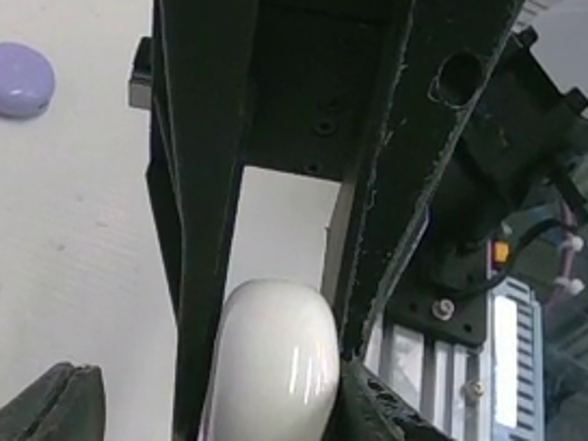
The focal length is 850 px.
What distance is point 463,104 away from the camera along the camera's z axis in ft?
0.51

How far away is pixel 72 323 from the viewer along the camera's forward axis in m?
0.44

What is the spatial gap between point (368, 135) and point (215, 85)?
30 mm

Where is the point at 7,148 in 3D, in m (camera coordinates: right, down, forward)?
(-0.168, -0.042, 0.487)

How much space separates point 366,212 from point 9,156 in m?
0.37

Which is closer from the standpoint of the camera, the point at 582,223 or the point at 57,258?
the point at 57,258

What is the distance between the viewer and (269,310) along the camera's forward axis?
0.459 ft

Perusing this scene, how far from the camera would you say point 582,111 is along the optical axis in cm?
47.5

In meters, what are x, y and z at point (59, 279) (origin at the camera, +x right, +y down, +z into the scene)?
(-0.128, 0.032, 0.452)

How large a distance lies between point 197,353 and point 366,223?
0.04m

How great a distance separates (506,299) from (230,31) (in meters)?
0.47

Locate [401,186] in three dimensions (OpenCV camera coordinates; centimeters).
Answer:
(1.9, -0.6, 15.8)

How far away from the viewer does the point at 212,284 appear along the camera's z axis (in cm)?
15.8

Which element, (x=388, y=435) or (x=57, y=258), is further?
(x=57, y=258)

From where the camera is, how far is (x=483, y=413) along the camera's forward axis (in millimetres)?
525

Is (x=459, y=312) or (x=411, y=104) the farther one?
(x=459, y=312)

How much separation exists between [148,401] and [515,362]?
9.96 inches

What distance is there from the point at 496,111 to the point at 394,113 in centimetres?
35.8

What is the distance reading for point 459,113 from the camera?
6.13 inches

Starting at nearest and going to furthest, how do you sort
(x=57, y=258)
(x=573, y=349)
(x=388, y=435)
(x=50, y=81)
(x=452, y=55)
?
(x=388, y=435)
(x=452, y=55)
(x=57, y=258)
(x=50, y=81)
(x=573, y=349)

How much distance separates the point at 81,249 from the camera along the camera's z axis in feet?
1.54

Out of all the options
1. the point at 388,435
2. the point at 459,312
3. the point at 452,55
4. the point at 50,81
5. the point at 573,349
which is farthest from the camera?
the point at 573,349

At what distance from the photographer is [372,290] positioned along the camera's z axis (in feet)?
0.53
